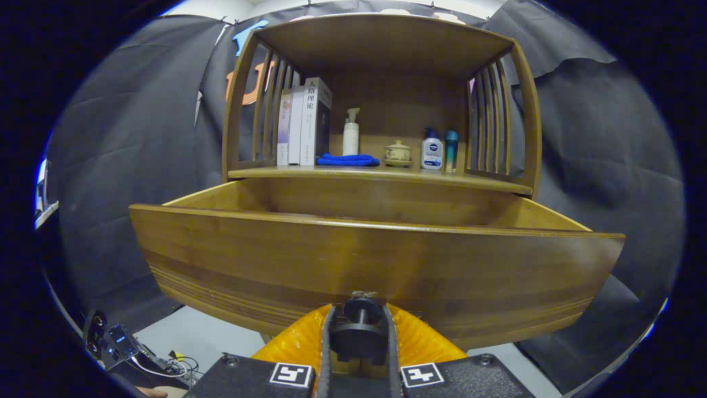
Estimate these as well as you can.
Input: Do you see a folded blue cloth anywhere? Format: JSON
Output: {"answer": true}
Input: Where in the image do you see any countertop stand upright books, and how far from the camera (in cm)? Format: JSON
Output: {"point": [305, 122], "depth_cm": 50.3}
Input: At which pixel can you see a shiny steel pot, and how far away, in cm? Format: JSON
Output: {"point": null, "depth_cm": null}
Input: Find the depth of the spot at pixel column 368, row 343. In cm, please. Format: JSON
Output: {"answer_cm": 9.4}
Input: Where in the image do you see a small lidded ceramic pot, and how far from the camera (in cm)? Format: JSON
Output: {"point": [398, 154], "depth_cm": 56.7}
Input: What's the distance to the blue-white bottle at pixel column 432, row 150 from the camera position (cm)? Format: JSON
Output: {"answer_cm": 58.8}
